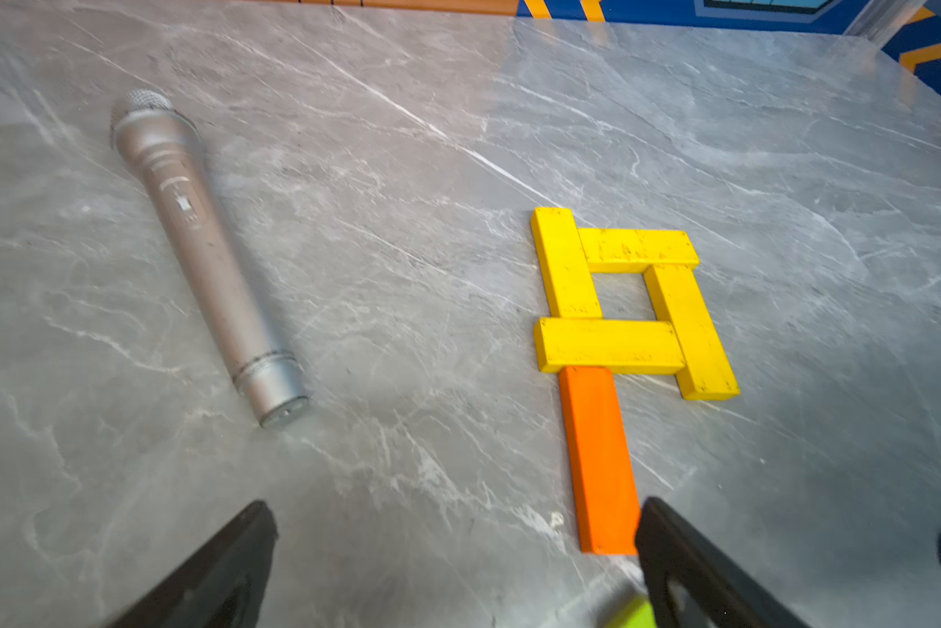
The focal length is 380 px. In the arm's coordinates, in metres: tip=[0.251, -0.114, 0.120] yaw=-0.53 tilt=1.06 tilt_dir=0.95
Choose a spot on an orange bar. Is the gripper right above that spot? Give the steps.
Orange bar: at (596, 459)
Spot straight below the gripper: (424, 545)
Gap right in the picture: about 0.089 m
Gap up in the picture: about 0.036 m
Picture right, in the arm's axes = (cos(yaw), sin(yaw)) = (cos(-0.53), sin(-0.53)) = (0.863, -0.506)
Picture up, in the arm's axes = (-sin(yaw), cos(yaw)) = (0.506, 0.863)
Move = gap right * picture right + gap up * picture up = 0.089 * (0.863, -0.506) + 0.036 * (0.506, 0.863) = (0.095, -0.014) m
New position = tip + move = (0.251, -0.114) + (0.095, -0.014) = (0.346, -0.128) m
Distance to move = sqrt(0.095^2 + (-0.014)^2) = 0.096 m
Lined up (within 0.02 m)? 0.096 >= 0.02, so no
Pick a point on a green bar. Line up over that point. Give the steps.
Green bar: at (628, 626)
Spot straight below the gripper: (424, 545)
Gap right in the picture: about 0.092 m
Gap up in the picture: about -0.030 m
Picture right, in the arm's axes = (cos(yaw), sin(yaw)) = (cos(-0.53), sin(-0.53)) = (0.863, -0.506)
Picture up, in the arm's axes = (-sin(yaw), cos(yaw)) = (0.506, 0.863)
Move = gap right * picture right + gap up * picture up = 0.092 * (0.863, -0.506) + (-0.030) * (0.506, 0.863) = (0.064, -0.072) m
New position = tip + move = (0.251, -0.114) + (0.064, -0.072) = (0.315, -0.186) m
Distance to move = sqrt(0.064^2 + (-0.072)^2) = 0.096 m
Already lined up (within 0.02 m)? 0.096 >= 0.02, so no
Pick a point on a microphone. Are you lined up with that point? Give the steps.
Microphone: at (203, 252)
Spot straight below the gripper: (424, 545)
Gap right in the picture: about -0.131 m
Gap up in the picture: about 0.130 m
Picture right, in the arm's axes = (cos(yaw), sin(yaw)) = (cos(-0.53), sin(-0.53)) = (0.863, -0.506)
Picture up, in the arm's axes = (-sin(yaw), cos(yaw)) = (0.506, 0.863)
Move = gap right * picture right + gap up * picture up = -0.131 * (0.863, -0.506) + 0.130 * (0.506, 0.863) = (-0.047, 0.178) m
New position = tip + move = (0.251, -0.114) + (-0.047, 0.178) = (0.204, 0.064) m
Distance to move = sqrt((-0.047)^2 + 0.178^2) = 0.184 m
Lined up (within 0.02 m)? 0.184 >= 0.02, so no
